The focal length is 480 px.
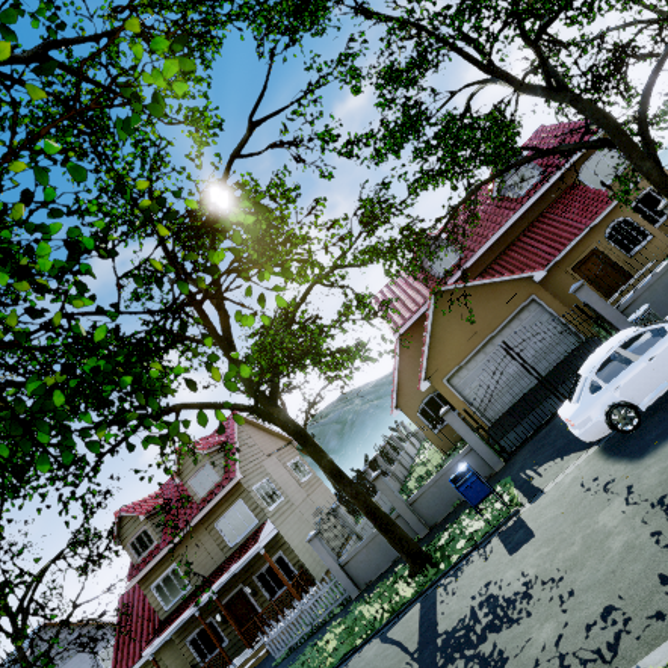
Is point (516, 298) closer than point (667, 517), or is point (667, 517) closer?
point (667, 517)

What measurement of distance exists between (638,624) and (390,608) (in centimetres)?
870

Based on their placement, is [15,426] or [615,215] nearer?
[15,426]

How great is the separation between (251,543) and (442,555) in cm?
1080

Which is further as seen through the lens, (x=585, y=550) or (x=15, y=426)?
(x=585, y=550)

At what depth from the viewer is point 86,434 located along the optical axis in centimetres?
380

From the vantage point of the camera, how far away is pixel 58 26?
16.1ft

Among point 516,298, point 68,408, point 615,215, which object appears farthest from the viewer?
point 615,215

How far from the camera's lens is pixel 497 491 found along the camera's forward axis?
15.0 metres

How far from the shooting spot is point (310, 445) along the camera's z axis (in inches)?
609

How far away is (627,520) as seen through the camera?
8.60 meters

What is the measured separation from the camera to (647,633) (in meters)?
6.36

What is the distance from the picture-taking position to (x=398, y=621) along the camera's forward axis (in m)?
13.2

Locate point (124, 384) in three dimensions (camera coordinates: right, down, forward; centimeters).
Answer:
(-157, 36, 352)

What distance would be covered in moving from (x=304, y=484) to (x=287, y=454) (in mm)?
2173

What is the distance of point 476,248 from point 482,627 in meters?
20.3

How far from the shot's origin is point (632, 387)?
37.0 ft

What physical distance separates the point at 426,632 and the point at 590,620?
4.83 metres

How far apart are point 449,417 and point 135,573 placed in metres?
18.5

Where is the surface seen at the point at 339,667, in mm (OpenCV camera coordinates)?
(35, 8786, 13899)

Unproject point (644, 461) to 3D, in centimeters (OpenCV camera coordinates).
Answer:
(566, 228, 979)

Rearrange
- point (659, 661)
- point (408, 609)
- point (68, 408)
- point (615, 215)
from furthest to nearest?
point (615, 215), point (408, 609), point (68, 408), point (659, 661)

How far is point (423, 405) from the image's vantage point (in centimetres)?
2771
